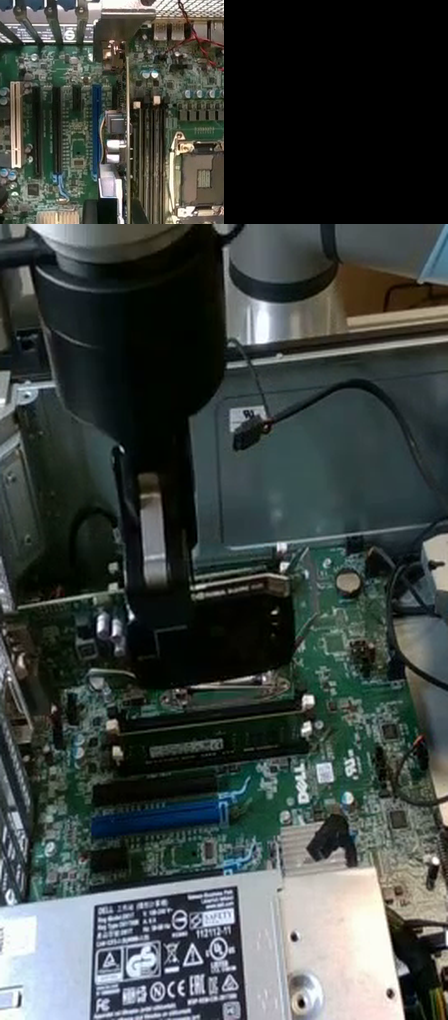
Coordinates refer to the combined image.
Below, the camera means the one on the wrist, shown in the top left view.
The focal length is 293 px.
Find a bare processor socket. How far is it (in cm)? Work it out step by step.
Location: (203, 173)
Edge pixels: (203, 154), (203, 205)
Apparent size = 205 - 154 = 51 px
Physical size ≈ 5.6 cm
Distance = focal length * physical size / apparent size = 293 * 5.6 / 51 = 32.2 cm
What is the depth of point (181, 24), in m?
0.290
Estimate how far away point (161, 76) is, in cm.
30.8
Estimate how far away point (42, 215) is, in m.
0.299
